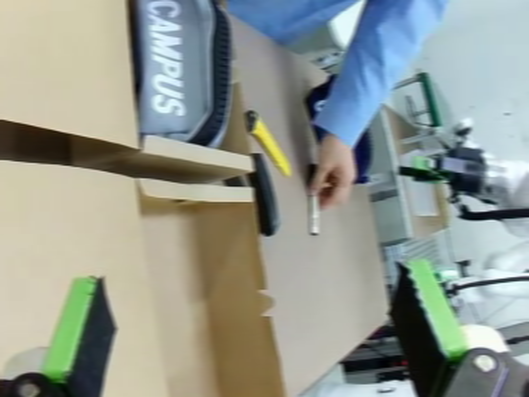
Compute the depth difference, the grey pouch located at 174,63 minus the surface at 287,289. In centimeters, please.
-30.9
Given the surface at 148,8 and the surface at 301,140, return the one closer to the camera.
surface at 148,8
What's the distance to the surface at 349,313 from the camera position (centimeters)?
96.1
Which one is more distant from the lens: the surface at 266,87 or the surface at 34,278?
surface at 266,87
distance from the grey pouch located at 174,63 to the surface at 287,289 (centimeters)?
41.9
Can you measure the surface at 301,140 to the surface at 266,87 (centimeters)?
12.9
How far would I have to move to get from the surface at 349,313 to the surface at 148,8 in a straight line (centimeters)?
71.6
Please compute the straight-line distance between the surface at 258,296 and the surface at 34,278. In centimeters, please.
30.5
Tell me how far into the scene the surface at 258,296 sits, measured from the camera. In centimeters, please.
53.4
